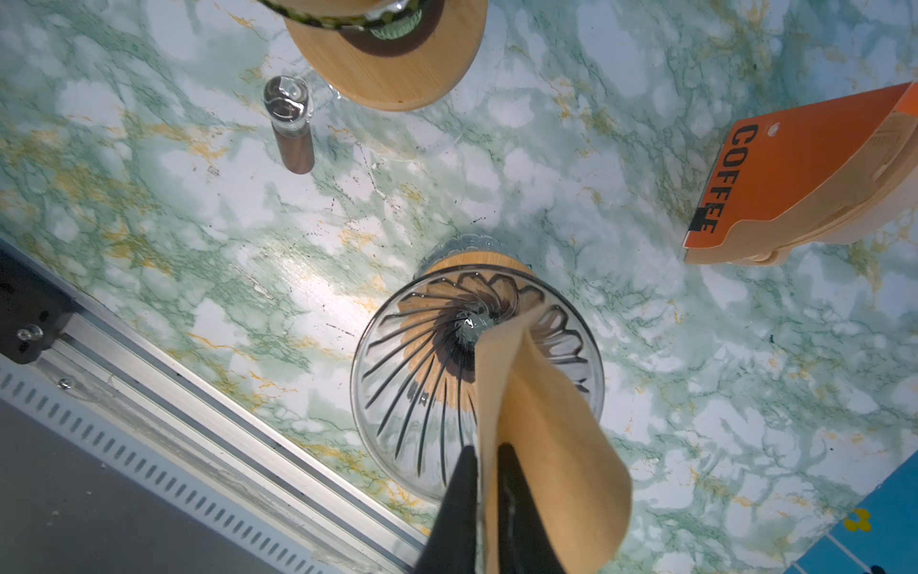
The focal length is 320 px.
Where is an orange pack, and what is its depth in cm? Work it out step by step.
Location: (814, 174)
Opposite edges: (788, 110), (817, 240)
Span in the image = sqrt((817 - 788)**2 + (240 - 110)**2) = 133 px
Physical span ~ 9.5 cm
Depth = focal length * physical span / span in the image = 320 * 9.5 / 133 = 22.9 cm
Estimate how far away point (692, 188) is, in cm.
30.0
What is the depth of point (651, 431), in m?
0.345
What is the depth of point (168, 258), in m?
0.284
